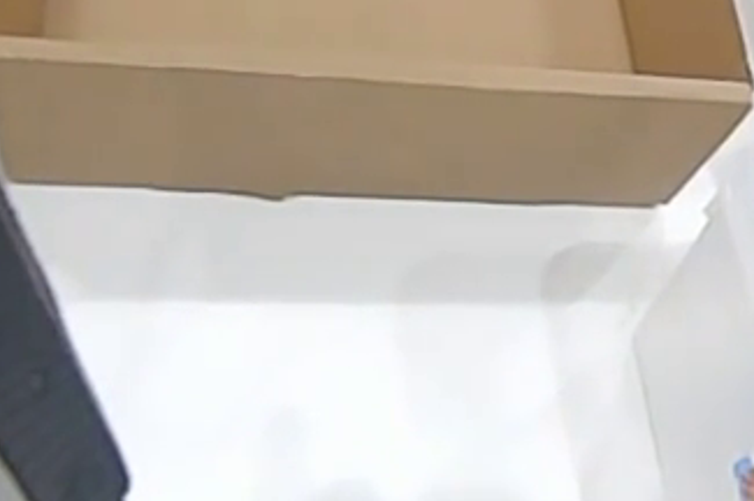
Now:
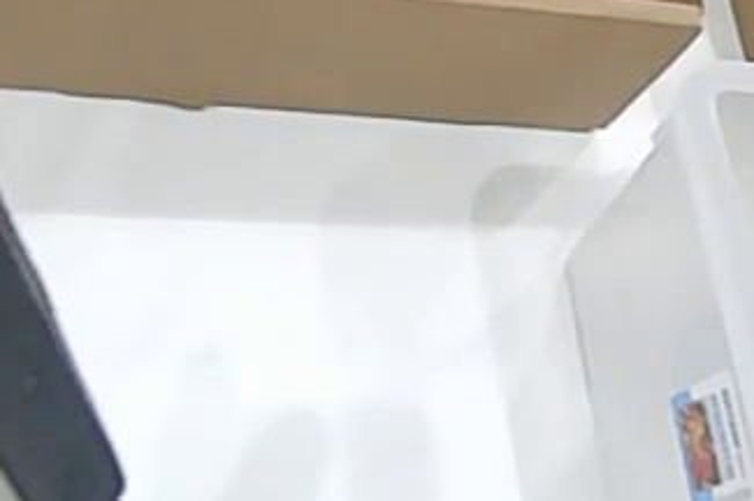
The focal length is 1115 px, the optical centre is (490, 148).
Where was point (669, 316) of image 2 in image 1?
[729, 385]
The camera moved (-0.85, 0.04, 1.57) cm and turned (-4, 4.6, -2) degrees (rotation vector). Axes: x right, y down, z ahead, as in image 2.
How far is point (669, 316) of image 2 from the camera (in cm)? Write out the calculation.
Match in image 1: (729, 385)
Lens distortion: small
Without the rotation = (729, 385) rotated by (4, -4.6, 2) degrees = (628, 308)
Disparity in x = 628 - 669 = -41 px
Pixels from centre = 628 - 490 = 138 px
Depth = (focal length * move right - pixels from centre * move ahead) / disparity = (1115 * (-0.85) - 138 * 1.57) / (-41) = (-947.75 - 216.66) / (-41) = -1164.41 / (-41) = 28.4 cm
